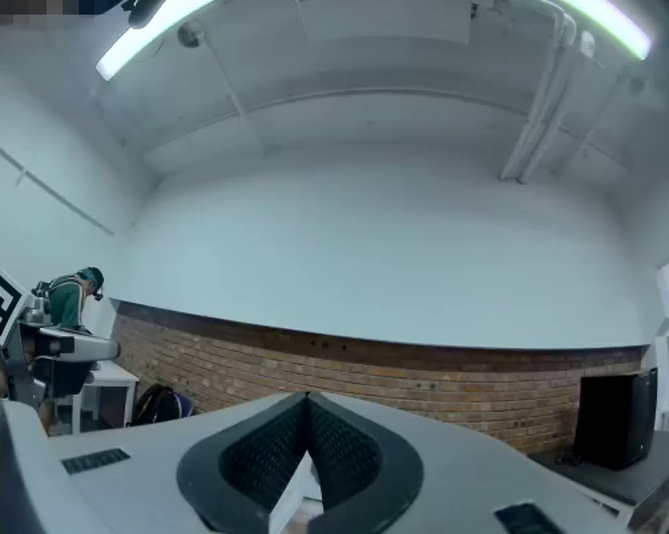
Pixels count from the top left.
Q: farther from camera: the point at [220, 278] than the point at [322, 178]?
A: No
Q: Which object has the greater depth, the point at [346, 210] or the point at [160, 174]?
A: point at [160, 174]
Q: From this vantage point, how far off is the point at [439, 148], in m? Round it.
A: 1.7
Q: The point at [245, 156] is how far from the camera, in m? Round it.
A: 1.9
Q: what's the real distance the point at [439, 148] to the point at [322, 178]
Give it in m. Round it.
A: 1.2
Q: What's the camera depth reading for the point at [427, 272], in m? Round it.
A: 1.2
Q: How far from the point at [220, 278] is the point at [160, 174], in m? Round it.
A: 2.1
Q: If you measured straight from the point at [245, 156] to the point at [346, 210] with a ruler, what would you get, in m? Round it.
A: 1.4
